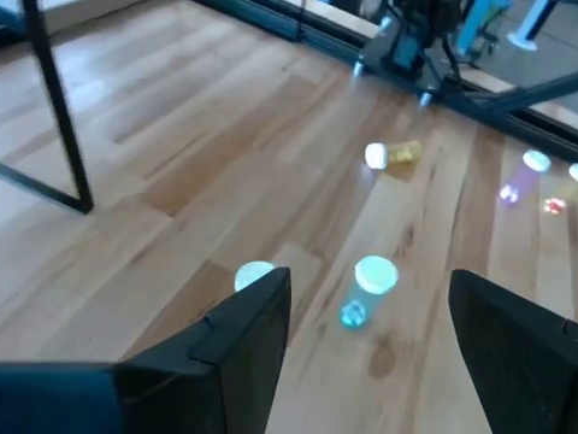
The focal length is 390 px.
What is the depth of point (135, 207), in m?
0.315
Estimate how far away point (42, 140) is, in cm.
33.6
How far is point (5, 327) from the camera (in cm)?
23.7
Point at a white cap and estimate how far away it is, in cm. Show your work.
Pixel: (376, 270)
Endpoints: (361, 260), (390, 289)
Span in the image = sqrt((390 - 361)**2 + (289 - 260)**2) = 41 px
Real span ~ 2.6 cm
Depth = focal length * real span / span in the image = 390 * 2.6 / 41 = 24.7 cm
